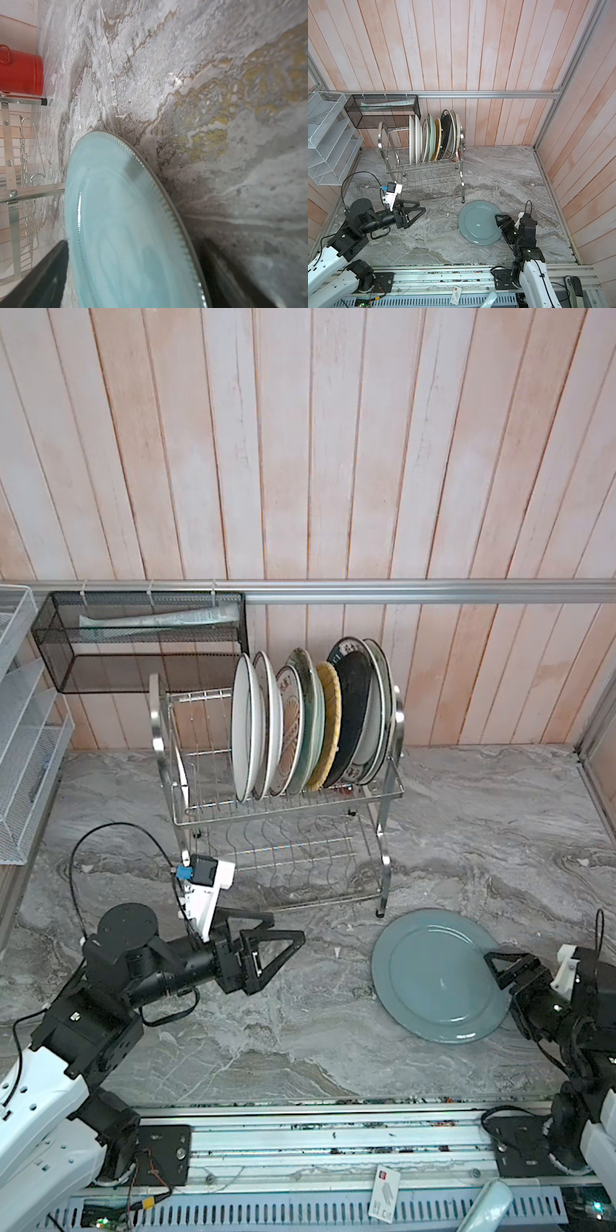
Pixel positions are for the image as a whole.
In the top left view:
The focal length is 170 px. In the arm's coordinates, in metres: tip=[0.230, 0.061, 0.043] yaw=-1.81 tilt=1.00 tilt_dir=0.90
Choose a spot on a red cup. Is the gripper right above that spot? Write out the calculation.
Red cup: pixel (11, 72)
Spot straight below the gripper: (172, 229)
Offset right in the image ≈ -0.403 m
Offset up in the image ≈ 0.180 m
Image right, in the arm's axes = (cos(yaw), sin(yaw)) = (cos(-1.81), sin(-1.81)) = (-0.237, -0.972)
Image up, in the arm's axes = (-sin(yaw), cos(yaw)) = (0.972, -0.237)
Move = offset right × image right + offset up × image up = -0.403 × (-0.237, -0.972) + 0.180 × (0.972, -0.237) = (0.270, 0.349) m
Goal = tip + move = (0.230, 0.061) + (0.270, 0.349) = (0.500, 0.410) m
Length of the move = √(0.270² + 0.349²) = 0.441 m
Lined up (within 0.02 m)? 0.441 ≥ 0.02, so no
